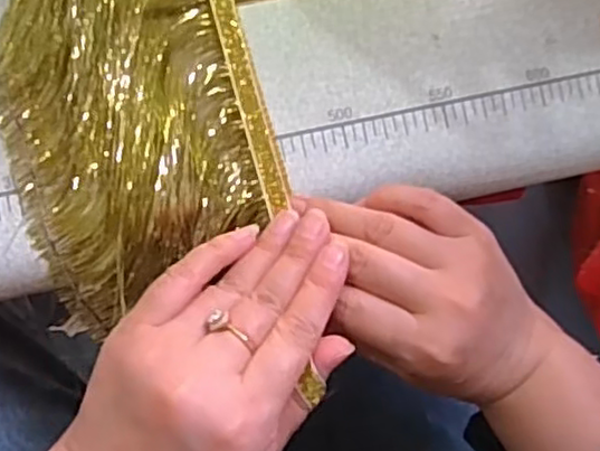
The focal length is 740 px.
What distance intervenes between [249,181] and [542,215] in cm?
84.9

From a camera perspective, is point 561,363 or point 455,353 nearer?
point 455,353

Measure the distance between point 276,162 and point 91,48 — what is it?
0.099 m

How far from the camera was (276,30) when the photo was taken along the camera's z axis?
34.7cm

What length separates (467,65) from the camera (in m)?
0.358

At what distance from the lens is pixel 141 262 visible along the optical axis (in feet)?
1.111

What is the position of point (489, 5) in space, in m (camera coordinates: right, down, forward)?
(0.094, -0.109, 0.359)

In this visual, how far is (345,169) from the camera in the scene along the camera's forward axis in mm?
351

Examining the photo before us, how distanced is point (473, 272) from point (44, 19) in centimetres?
22.2

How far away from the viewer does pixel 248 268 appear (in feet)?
1.018

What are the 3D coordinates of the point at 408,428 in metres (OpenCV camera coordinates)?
(0.066, 0.122, 0.450)

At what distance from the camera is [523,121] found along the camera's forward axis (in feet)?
1.183

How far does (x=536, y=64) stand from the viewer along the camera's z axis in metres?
0.362

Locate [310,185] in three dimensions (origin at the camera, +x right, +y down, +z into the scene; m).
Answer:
(0.005, -0.019, 0.350)

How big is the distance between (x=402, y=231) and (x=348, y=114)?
6.8cm

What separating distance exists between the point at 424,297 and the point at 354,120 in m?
0.095

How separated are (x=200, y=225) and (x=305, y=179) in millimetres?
54

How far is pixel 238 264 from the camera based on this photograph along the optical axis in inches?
12.26

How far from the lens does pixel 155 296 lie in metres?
0.293

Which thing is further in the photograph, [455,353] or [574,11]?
[574,11]
